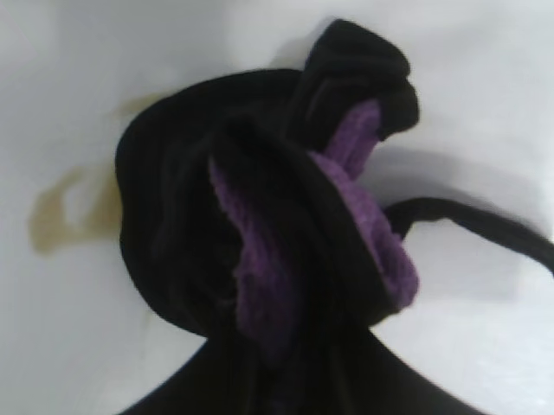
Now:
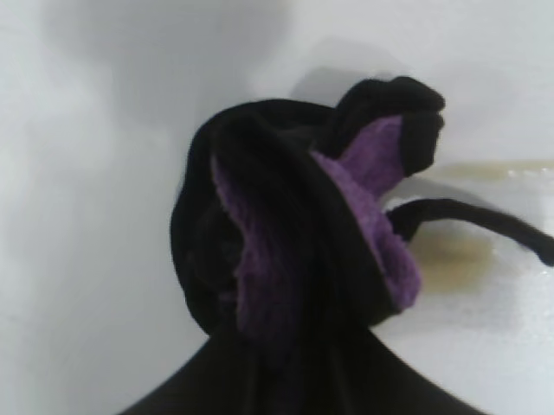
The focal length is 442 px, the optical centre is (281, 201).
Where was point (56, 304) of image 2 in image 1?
out of view
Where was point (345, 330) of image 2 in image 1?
on the gripper
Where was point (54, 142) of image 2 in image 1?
out of view
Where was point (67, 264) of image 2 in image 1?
out of view
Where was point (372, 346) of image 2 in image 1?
on the gripper
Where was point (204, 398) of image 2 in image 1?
on the gripper
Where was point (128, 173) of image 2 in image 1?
out of view
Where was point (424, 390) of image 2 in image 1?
on the gripper
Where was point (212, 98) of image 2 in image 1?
out of view
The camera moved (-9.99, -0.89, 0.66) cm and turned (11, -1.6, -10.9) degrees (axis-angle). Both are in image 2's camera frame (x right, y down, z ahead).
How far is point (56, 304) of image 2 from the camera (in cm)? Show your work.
In image 1: out of view, so can't triangulate
Depth by eye: about 17.2 cm
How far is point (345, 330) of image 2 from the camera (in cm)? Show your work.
In image 1: it moves with the camera, so can't triangulate
Depth by eye: about 8.9 cm
